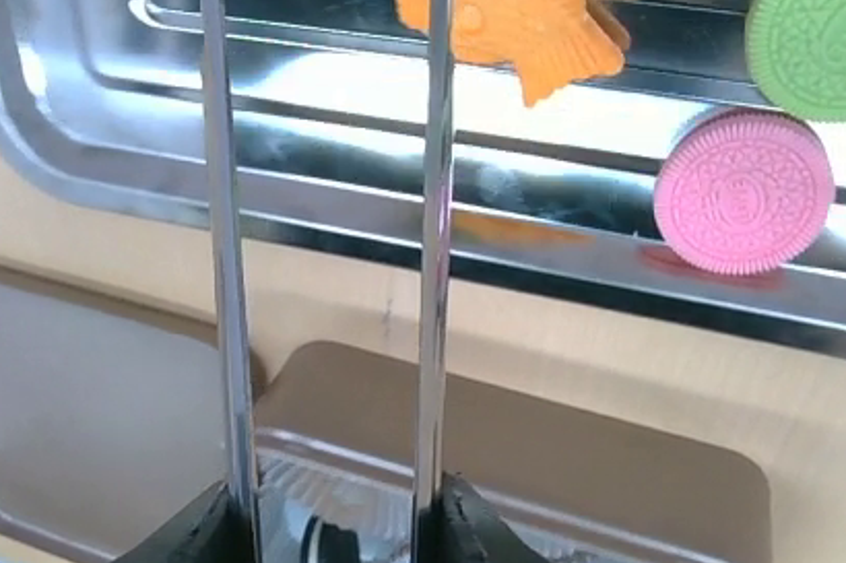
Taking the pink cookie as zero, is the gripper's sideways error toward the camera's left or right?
left
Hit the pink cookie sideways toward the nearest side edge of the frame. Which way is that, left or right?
right
